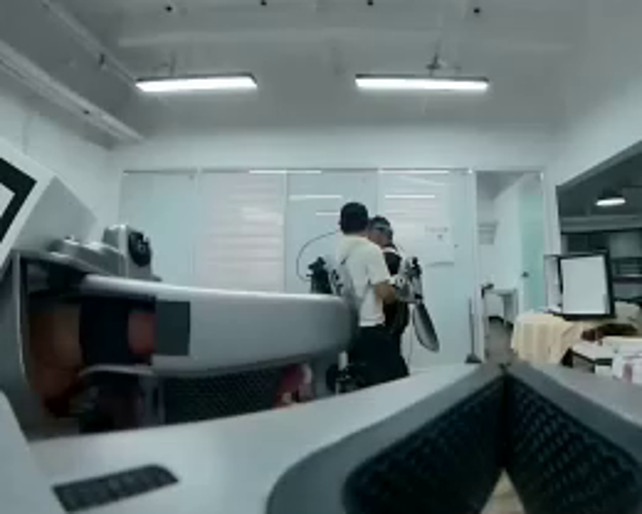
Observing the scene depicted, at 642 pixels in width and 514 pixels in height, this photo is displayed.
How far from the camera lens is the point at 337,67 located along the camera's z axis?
4.309 m

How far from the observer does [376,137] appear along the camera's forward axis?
4381 millimetres

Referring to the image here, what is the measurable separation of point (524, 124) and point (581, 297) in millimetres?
2887

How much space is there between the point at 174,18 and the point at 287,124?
1.736 m

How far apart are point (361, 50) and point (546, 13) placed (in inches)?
83.26

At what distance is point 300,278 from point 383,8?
303.4cm

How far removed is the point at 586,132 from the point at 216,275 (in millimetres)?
4508

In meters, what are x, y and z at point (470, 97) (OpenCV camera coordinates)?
(1.722, -1.977, 4.111)

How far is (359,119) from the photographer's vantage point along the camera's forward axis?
4422mm

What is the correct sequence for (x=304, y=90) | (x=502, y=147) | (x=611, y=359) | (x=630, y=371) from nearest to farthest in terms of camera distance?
(x=630, y=371) → (x=611, y=359) → (x=502, y=147) → (x=304, y=90)

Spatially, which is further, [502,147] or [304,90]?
[304,90]

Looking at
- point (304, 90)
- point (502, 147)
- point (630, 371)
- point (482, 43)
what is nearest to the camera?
point (630, 371)

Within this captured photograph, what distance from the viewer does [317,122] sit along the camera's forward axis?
4533mm

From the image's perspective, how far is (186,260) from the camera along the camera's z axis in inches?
190.57

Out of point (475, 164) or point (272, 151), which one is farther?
point (272, 151)

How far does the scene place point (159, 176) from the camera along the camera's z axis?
496.7cm

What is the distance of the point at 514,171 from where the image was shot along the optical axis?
4026mm

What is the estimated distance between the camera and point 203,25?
3750 mm

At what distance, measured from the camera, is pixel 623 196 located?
5.115m

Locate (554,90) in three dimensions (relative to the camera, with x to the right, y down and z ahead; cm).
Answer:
(283.3, -214.7, 380.4)

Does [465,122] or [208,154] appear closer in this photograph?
[465,122]

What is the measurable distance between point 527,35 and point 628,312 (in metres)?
3.047

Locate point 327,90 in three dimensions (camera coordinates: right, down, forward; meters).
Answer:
(-0.031, -2.005, 4.495)
